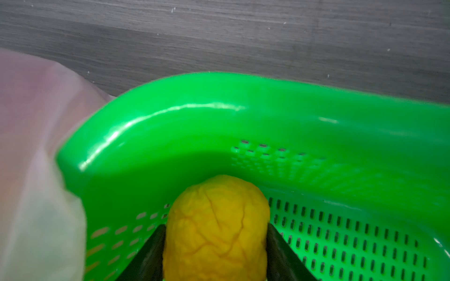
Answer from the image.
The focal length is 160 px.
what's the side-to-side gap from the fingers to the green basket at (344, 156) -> Roughly 4.3 cm right for the green basket at (344, 156).
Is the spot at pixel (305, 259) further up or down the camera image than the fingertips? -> In the camera image, the spot at pixel (305, 259) appears further down.
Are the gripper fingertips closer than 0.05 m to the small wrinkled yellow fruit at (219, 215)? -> Yes
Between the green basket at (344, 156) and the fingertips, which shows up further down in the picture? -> The fingertips are further down in the picture.
